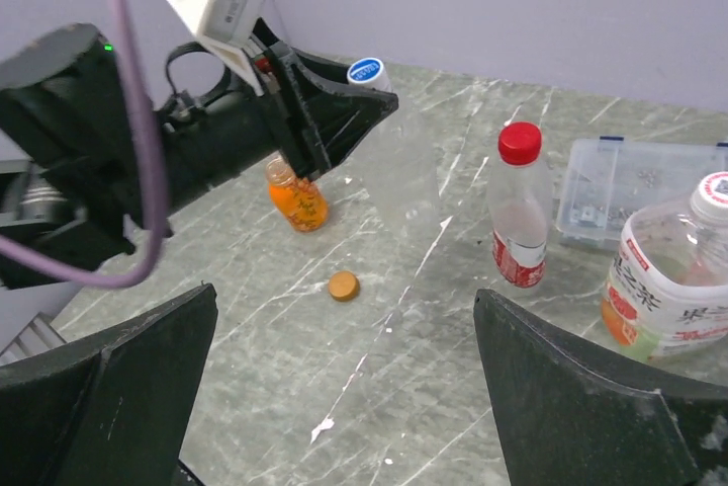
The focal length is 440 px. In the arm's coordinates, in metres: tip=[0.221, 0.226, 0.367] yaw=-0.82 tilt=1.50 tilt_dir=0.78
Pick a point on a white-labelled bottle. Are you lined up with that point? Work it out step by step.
White-labelled bottle: at (520, 191)
Spot straight below the gripper: (472, 466)
Gap right in the picture: about 0.086 m
Gap up in the picture: about 0.174 m
Picture right, in the arm's axes = (cos(yaw), sin(yaw)) = (cos(-0.82), sin(-0.82)) = (0.682, -0.731)
Picture up, in the arm's axes = (-sin(yaw), cos(yaw)) = (0.731, 0.682)
Move = gap right * picture right + gap up * picture up = 0.086 * (0.682, -0.731) + 0.174 * (0.731, 0.682) = (0.186, 0.056) m
Target = tip + move = (0.221, 0.226) + (0.186, 0.056) = (0.407, 0.282) m
Length of the move = sqrt(0.186^2 + 0.056^2) = 0.194 m
Lined up (within 0.02 m)? 0.194 >= 0.02, so no
